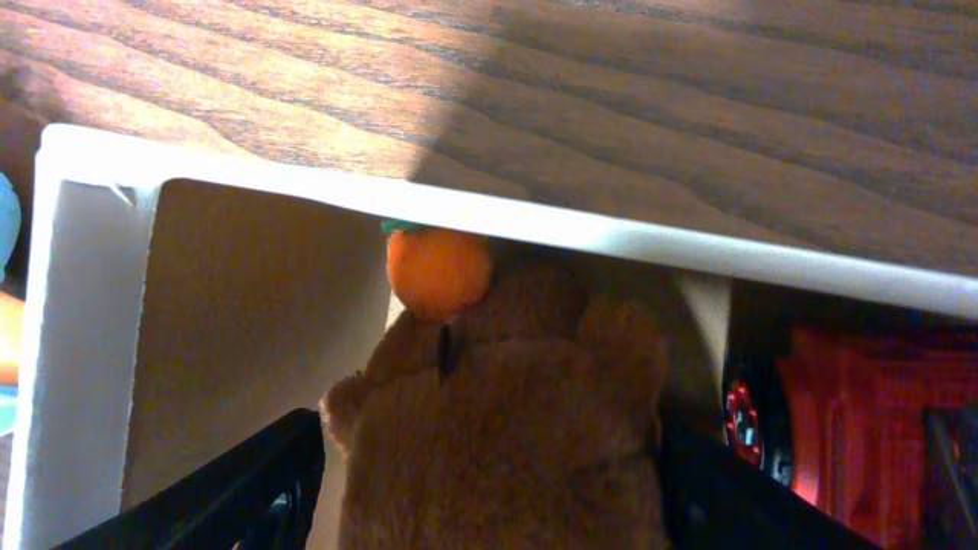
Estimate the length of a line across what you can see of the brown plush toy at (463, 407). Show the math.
Physical size ≈ 5.8 cm
Edges: (324, 407), (656, 407)
Size in pixels = 656 - 324 = 332 px
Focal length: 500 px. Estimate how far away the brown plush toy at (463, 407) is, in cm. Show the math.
Depth = focal length · physical size / size in pixels = 500 · 5.8 / 332 = 8.7 cm
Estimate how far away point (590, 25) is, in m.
0.135
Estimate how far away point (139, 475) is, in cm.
6.7
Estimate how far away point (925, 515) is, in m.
0.087
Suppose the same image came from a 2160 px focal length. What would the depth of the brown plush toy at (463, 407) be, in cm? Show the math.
Depth = focal length · physical size / size in pixels = 2160 · 5.8 / 332 = 37.7 cm
